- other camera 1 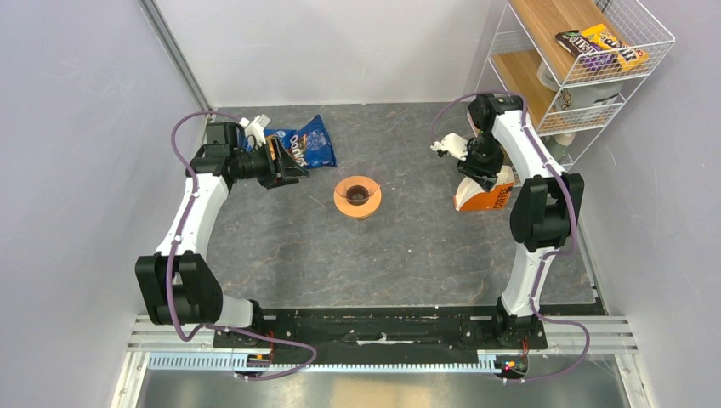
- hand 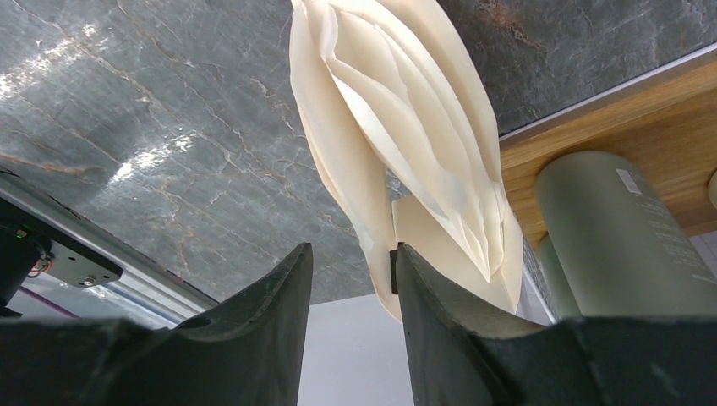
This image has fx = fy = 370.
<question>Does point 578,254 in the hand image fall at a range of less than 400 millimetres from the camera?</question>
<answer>Yes.</answer>
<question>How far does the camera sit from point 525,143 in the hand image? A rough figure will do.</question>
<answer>About 245 millimetres.</answer>
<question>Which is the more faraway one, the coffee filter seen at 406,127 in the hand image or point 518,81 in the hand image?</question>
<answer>Point 518,81 in the hand image is further away.</answer>
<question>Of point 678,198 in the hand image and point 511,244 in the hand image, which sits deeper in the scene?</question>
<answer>Point 678,198 in the hand image is deeper.</answer>
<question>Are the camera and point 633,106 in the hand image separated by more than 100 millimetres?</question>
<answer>Yes.</answer>
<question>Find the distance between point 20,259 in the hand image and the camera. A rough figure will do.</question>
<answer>Point 20,259 in the hand image sits about 321 millimetres away.</answer>
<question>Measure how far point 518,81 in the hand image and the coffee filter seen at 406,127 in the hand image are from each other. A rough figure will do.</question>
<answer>About 119 millimetres apart.</answer>
